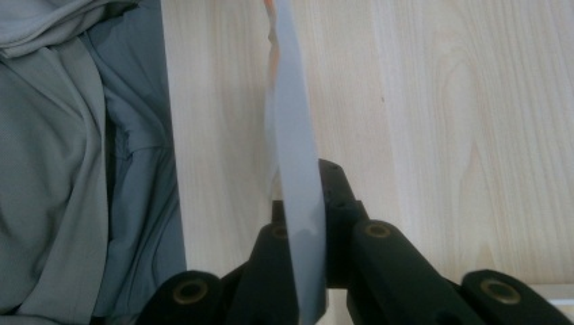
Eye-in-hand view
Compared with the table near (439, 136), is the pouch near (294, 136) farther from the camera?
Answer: No
